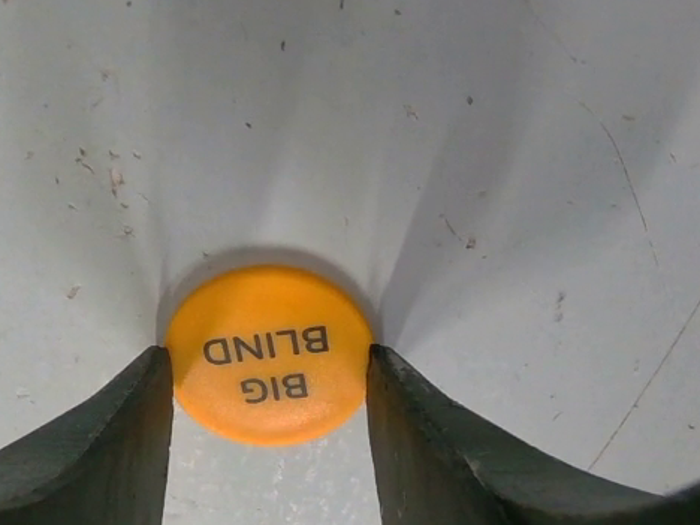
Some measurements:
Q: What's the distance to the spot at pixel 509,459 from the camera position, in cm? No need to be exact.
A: I'd estimate 8 centimetres.
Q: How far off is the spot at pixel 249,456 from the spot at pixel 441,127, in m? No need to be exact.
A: About 0.09 metres apart.
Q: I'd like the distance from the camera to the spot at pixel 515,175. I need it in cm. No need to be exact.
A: I'd estimate 13 centimetres.
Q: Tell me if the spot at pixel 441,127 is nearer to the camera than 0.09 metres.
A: no
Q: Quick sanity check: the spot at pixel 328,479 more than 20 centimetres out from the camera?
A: no
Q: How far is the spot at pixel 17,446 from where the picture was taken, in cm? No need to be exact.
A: About 8 centimetres.
